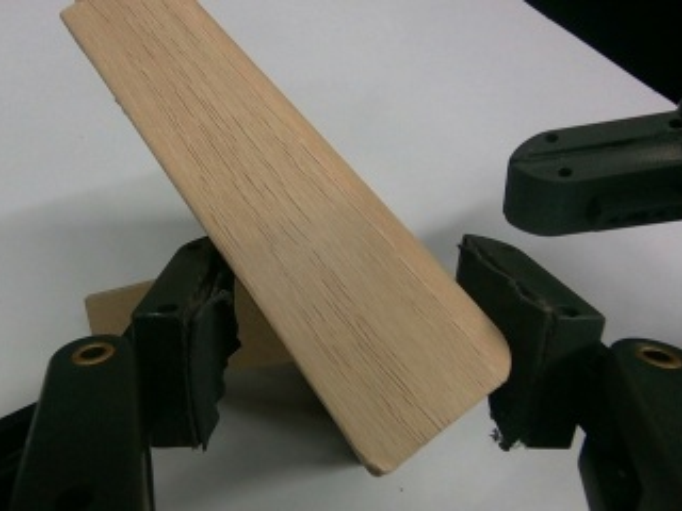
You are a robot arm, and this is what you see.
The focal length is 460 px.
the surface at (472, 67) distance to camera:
38.3 cm.
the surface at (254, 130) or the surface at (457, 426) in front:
The surface at (254, 130).
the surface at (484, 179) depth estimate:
29.9 cm.
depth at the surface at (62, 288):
17.9 cm.
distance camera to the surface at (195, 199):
7.3 cm.
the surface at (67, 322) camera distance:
17.2 cm.
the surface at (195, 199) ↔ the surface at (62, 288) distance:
14.1 cm.
